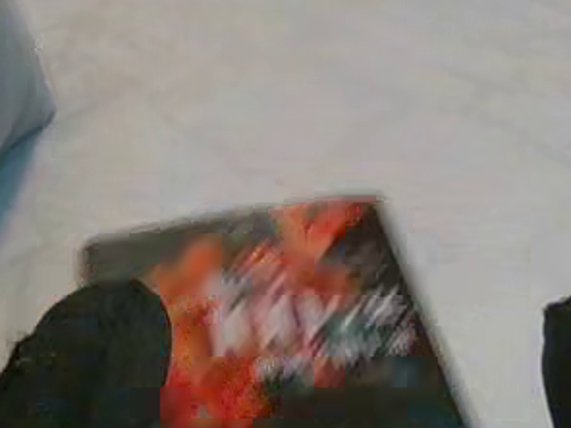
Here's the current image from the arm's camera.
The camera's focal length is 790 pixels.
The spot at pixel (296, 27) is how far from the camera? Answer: 51.0 cm.
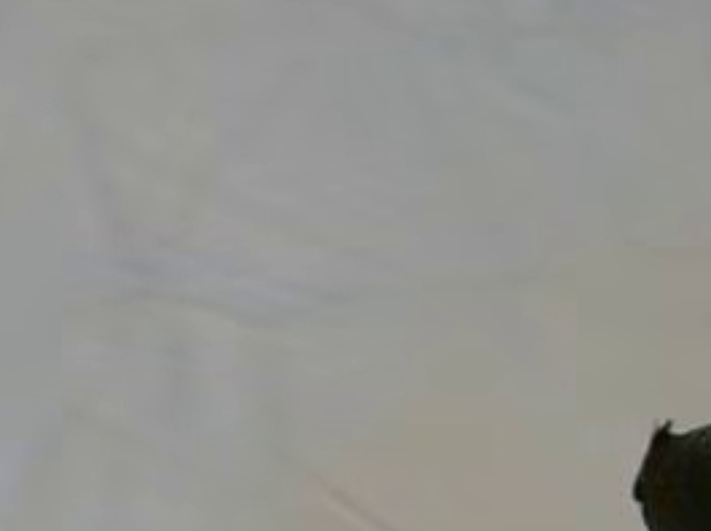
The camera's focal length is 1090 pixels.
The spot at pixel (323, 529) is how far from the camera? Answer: 23.2 cm.
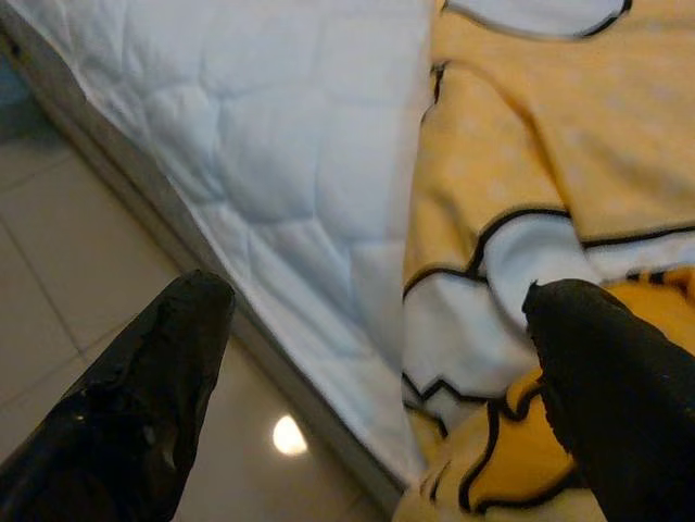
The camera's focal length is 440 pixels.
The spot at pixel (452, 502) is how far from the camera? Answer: 20.4 cm.
